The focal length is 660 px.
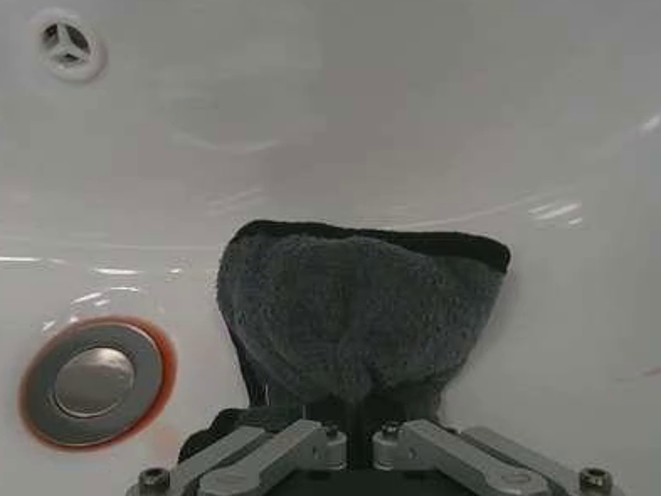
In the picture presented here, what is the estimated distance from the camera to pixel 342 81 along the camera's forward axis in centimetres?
24.1

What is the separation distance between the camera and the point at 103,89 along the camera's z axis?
25.7 cm

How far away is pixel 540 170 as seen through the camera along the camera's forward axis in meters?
0.25

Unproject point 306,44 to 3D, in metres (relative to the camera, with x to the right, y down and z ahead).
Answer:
(-0.008, -0.071, 0.232)

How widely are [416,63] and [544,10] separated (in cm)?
4.4

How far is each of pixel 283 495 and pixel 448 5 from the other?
6.47 inches

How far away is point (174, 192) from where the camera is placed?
0.28m

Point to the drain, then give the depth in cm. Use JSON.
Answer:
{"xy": [96, 380], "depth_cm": 27.9}

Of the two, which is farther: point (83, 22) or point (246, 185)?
point (246, 185)

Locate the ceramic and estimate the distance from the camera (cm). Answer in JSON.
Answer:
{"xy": [360, 157], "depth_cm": 26.3}

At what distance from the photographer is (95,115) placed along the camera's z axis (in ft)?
0.87

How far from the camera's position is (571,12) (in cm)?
21.1

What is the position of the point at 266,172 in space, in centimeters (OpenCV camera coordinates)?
(-2.7, -3.2, 27.5)

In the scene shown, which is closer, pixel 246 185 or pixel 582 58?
pixel 582 58

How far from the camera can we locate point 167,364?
0.28 meters

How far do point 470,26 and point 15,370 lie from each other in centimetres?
23.1

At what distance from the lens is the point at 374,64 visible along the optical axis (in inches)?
9.23

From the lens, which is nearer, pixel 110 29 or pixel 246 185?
pixel 110 29

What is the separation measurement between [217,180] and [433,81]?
0.10 m
